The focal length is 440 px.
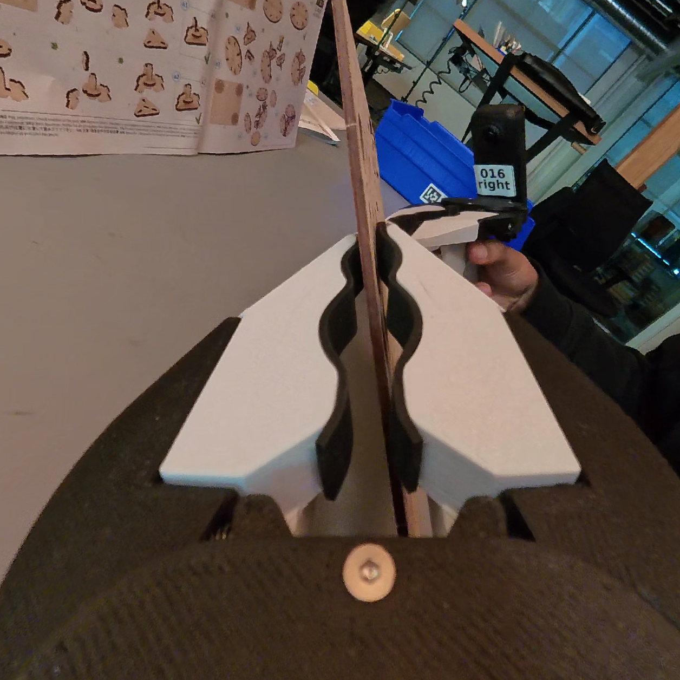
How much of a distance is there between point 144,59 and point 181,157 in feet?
0.255

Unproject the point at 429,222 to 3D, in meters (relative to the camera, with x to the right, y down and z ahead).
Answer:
(0.064, -0.087, 0.295)

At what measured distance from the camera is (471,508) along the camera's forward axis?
63mm

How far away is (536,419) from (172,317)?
209 millimetres

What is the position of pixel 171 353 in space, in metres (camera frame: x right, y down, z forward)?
(-0.081, 0.003, 0.226)

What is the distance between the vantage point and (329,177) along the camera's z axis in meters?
0.520

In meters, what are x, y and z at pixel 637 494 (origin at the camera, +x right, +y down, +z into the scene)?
(0.043, 0.021, 0.063)

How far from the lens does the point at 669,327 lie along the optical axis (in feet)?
11.400

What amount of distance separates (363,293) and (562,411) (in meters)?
0.298

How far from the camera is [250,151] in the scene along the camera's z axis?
17.17 inches

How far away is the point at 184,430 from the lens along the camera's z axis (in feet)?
0.250

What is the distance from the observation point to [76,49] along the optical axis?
9.81 inches

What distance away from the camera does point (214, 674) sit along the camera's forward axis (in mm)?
50

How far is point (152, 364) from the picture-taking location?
0.217 metres

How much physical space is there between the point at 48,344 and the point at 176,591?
17.5 cm

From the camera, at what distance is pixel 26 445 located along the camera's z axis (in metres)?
0.169
